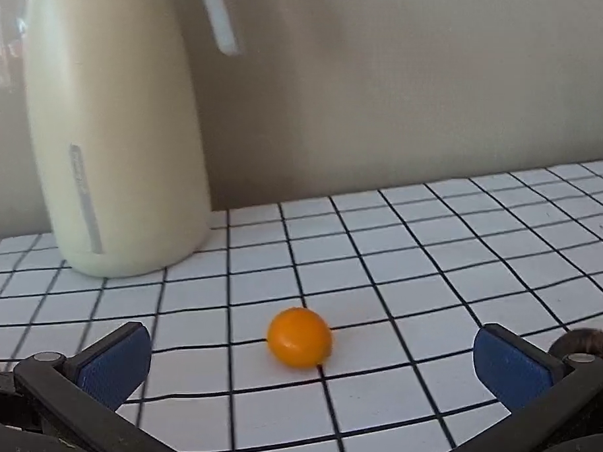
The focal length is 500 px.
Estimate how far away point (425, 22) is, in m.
0.455
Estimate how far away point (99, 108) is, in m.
0.303
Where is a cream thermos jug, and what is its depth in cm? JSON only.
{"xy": [113, 123], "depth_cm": 30.9}
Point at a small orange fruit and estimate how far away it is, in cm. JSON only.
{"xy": [299, 337], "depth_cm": 24.0}
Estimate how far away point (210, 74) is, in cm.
44.4
